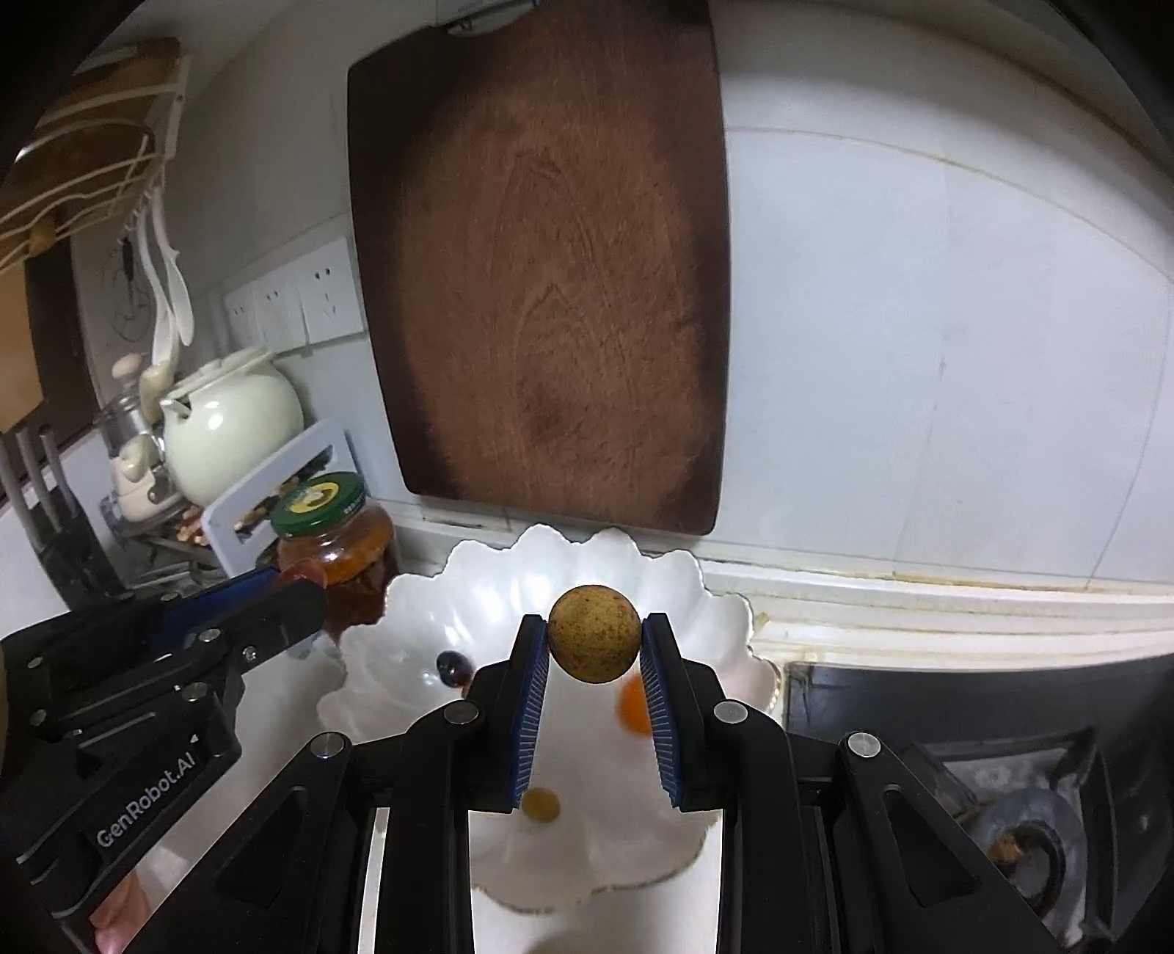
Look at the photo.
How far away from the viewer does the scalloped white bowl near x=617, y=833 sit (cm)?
21.0 cm or so.
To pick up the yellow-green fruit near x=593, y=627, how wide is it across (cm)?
Roughly 2.4 cm.
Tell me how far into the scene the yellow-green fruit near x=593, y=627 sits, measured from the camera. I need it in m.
Roughly 0.113 m from the viewpoint.
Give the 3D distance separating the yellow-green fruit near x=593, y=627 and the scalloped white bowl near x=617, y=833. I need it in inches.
7.3 in or so.
